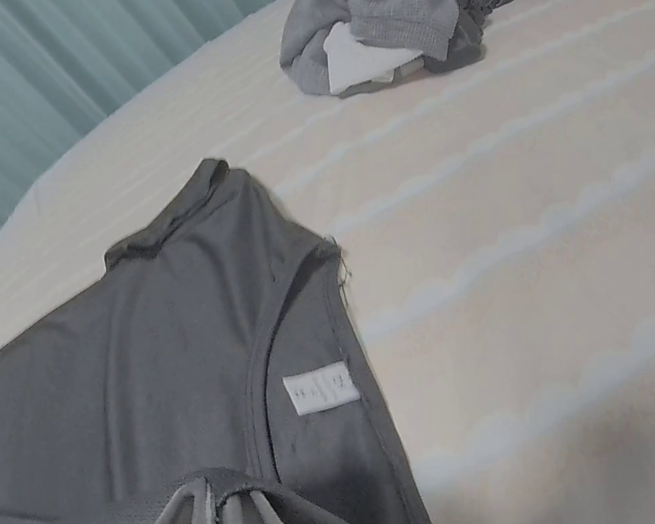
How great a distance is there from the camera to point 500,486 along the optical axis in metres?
0.120

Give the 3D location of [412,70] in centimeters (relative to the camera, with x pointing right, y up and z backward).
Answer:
(9.0, 18.1, -33.0)

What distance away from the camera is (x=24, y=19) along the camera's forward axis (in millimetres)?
972

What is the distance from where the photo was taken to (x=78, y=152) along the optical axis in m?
0.970

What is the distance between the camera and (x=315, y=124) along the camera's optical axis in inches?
13.54

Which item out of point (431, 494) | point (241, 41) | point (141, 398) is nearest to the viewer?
point (431, 494)

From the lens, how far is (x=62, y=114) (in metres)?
1.323

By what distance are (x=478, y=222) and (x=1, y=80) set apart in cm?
199.7

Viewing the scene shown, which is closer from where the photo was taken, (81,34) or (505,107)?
(505,107)

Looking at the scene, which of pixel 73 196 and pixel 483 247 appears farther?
pixel 73 196

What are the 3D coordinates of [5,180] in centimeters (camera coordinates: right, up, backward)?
(-178.5, 54.5, -142.7)

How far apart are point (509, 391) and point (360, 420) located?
66 mm

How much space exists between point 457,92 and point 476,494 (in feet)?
0.941

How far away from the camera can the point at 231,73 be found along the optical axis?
1.994 feet

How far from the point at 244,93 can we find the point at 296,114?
6.91 inches

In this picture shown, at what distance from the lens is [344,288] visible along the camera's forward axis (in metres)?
0.208

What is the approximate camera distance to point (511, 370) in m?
0.149

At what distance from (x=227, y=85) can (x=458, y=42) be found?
416 mm

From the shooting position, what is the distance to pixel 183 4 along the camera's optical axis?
47.64 inches

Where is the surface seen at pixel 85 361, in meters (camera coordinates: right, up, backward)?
(-0.209, -0.087, -0.248)

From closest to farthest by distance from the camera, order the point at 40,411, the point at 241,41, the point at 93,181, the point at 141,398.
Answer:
the point at 141,398, the point at 40,411, the point at 93,181, the point at 241,41

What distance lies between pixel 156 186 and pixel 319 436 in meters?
0.392

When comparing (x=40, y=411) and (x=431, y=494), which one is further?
(x=40, y=411)
